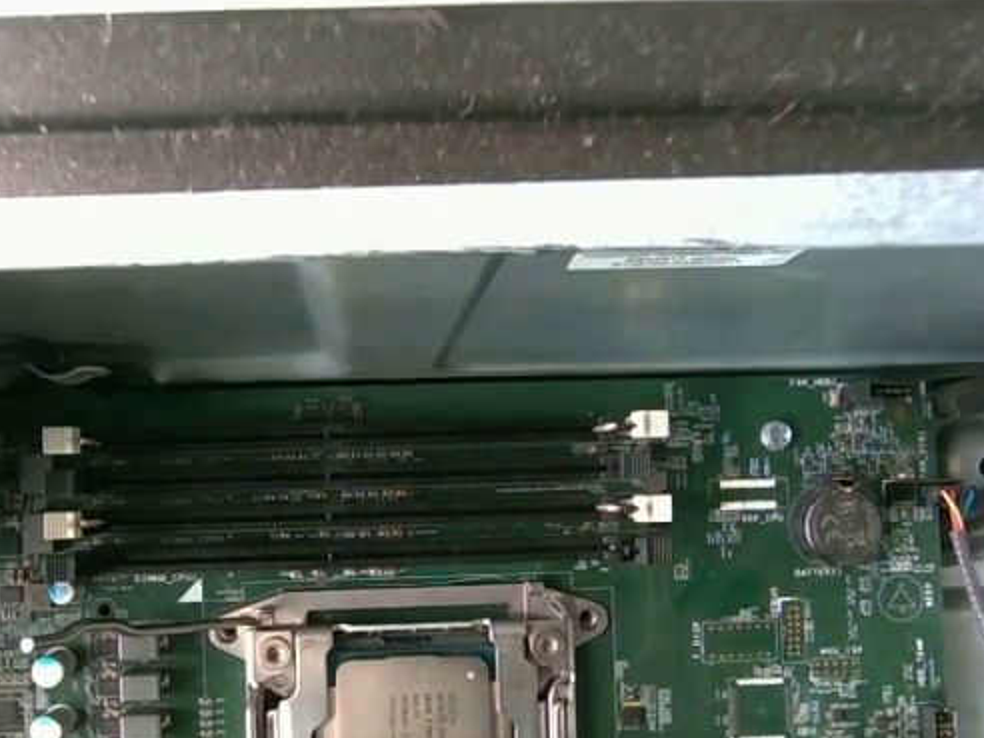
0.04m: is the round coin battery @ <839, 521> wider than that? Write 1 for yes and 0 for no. 0
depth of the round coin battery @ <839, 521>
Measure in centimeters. About 20.5cm.
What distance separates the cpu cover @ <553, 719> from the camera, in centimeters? About 20.1cm.
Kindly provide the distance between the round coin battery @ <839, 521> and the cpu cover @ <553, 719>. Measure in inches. About 3.6in.
